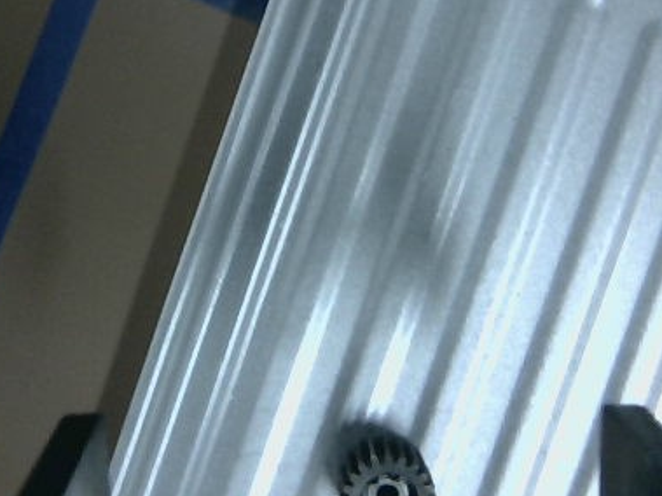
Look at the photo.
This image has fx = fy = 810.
<question>Is the gap between the fingertips and the small gear smaller than 0.02 meters? Answer yes or no.</question>
<answer>no</answer>
